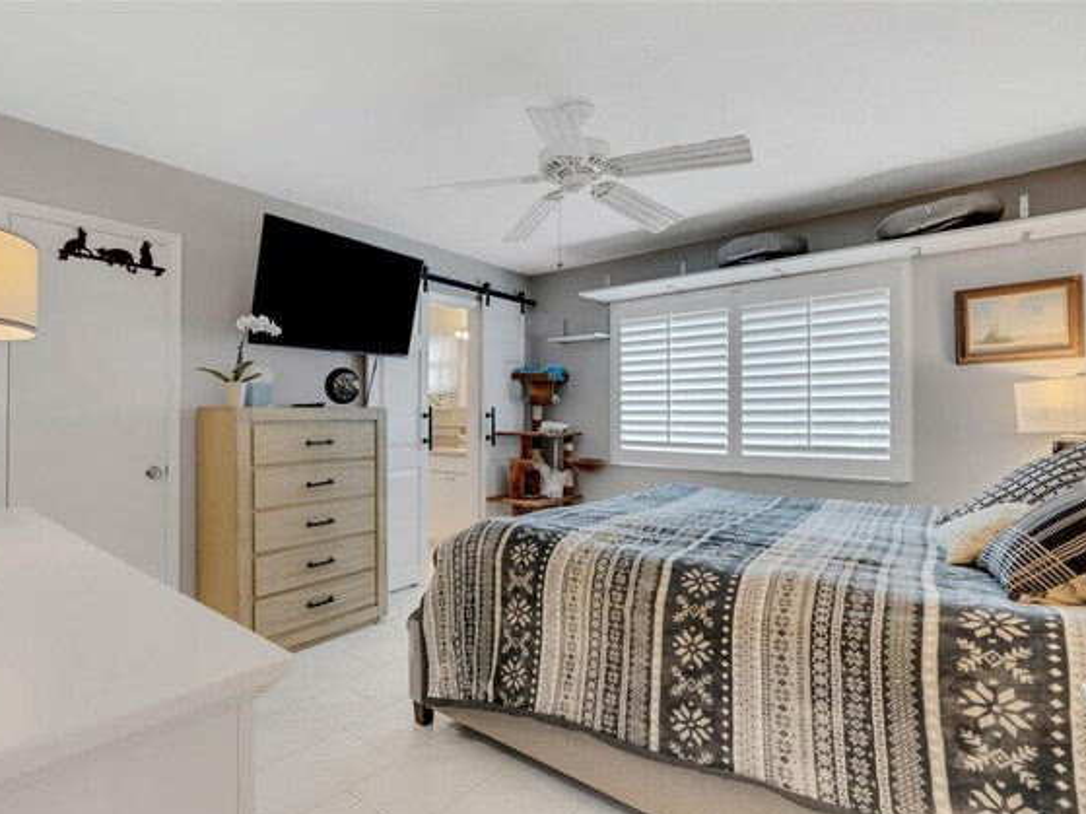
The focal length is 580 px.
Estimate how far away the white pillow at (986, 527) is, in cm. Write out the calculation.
Opposite edges: (940, 549), (1032, 507)
Real span ≈ 29.8 cm
Apparent span = √((1032 − 940)² + (549 − 507)²) = 101 px
Depth = focal length × real span / apparent span = 580 × 29.8 / 101 = 171.1 cm
